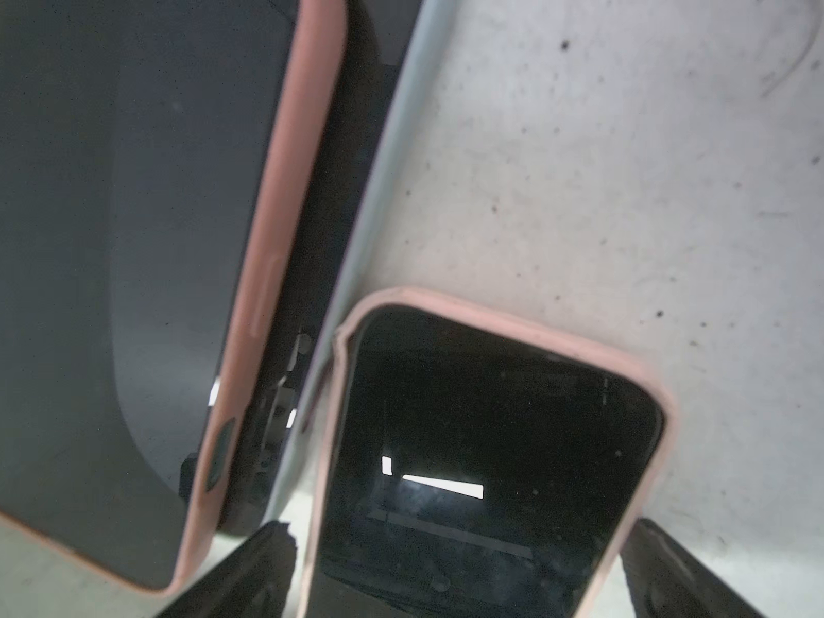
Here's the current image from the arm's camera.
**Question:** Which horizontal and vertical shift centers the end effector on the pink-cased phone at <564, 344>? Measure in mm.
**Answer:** 23 mm right / 49 mm up

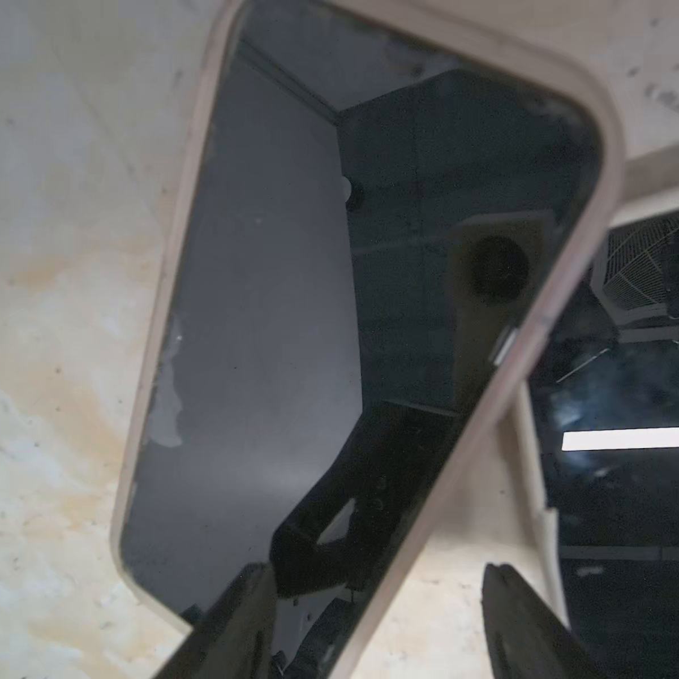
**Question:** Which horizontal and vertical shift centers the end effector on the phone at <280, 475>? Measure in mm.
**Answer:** 22 mm left / 17 mm up

